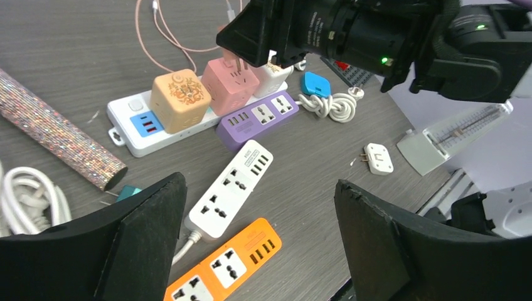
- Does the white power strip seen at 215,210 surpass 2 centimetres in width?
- yep
